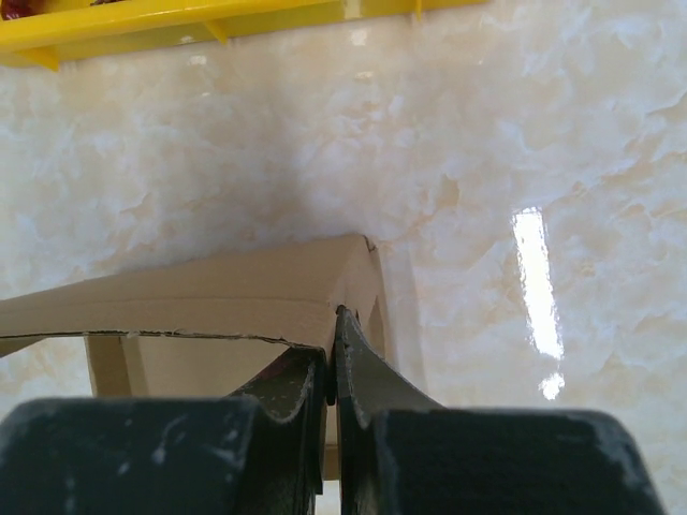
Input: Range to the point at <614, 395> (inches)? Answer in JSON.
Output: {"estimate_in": 10.3}
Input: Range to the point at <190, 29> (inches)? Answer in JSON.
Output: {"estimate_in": 10.2}
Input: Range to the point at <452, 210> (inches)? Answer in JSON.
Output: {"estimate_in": 10.6}
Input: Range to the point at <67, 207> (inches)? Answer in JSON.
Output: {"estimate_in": 12.1}
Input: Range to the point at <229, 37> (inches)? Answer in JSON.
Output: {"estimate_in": 10.8}
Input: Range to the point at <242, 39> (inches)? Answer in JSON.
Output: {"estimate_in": 11.0}
